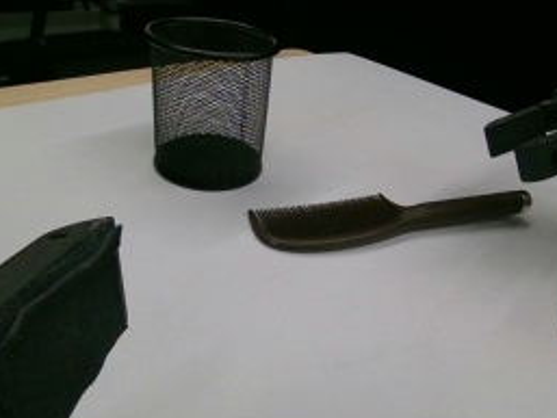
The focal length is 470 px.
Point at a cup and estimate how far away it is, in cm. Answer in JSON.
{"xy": [226, 98], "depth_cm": 30.4}
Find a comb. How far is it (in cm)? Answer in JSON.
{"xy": [343, 224], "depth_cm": 32.1}
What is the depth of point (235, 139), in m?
0.325
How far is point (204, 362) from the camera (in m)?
0.220
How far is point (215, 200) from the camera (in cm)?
33.2
